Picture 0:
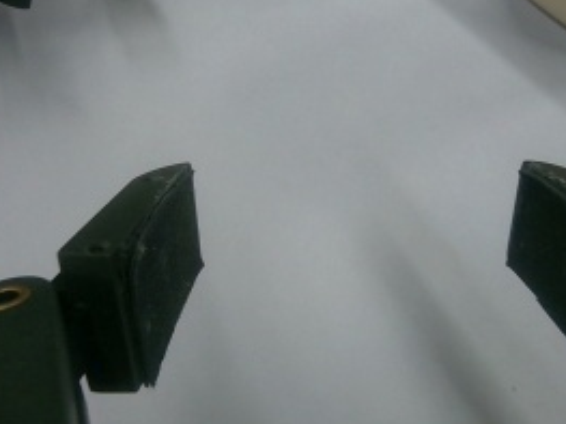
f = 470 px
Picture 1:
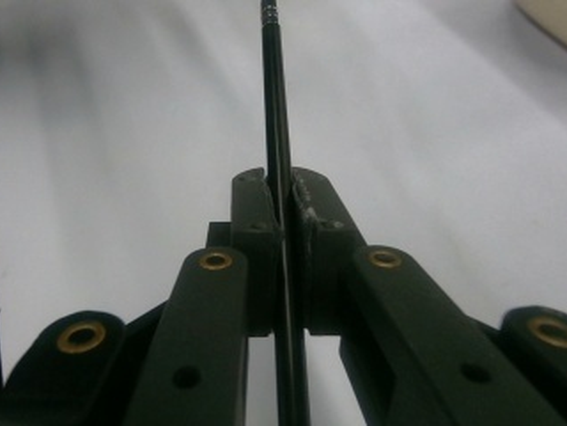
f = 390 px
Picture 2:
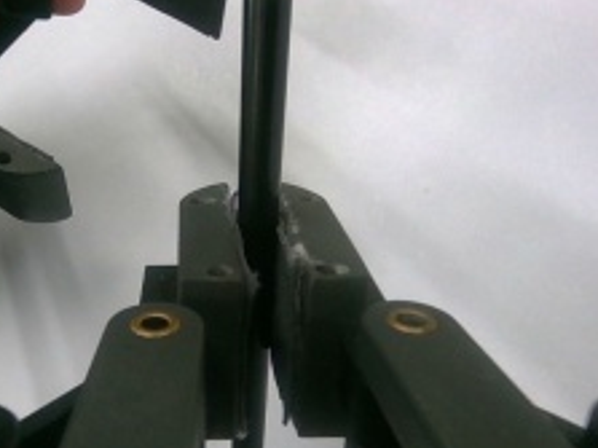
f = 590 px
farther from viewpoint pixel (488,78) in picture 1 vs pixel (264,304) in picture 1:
pixel (488,78) in picture 1
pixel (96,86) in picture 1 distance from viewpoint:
9.8 in
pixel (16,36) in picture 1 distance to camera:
11.6 in
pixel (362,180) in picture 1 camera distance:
7.2 in
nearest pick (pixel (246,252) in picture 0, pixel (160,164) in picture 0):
pixel (246,252) in picture 0
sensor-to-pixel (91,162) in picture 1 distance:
8.5 in
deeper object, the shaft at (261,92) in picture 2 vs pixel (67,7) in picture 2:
pixel (67,7) in picture 2
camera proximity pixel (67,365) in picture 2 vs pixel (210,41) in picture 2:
pixel (67,365) in picture 2
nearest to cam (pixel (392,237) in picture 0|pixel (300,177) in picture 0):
pixel (392,237) in picture 0
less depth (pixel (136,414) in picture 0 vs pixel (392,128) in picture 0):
pixel (136,414) in picture 0
